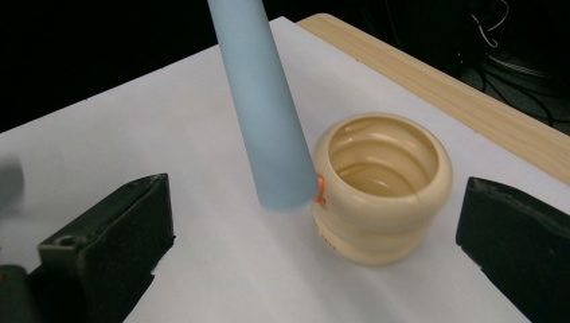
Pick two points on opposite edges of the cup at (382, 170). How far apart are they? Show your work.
Physical size ≈ 12.4 cm
Opposite edges: (380, 263), (384, 114)
Size in the image = √((384 - 380)² + (263 - 114)²) = 149 px
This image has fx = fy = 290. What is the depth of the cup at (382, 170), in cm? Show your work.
Distance = focal length · physical size / size in the image = 290 · 12.4 / 149 = 24.1 cm
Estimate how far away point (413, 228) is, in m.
0.201
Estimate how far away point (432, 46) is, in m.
1.255
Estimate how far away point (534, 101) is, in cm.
130.0
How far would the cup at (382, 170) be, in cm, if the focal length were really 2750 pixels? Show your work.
Distance = focal length · physical size / size in the image = 2750 · 12.4 / 149 = 228.9 cm
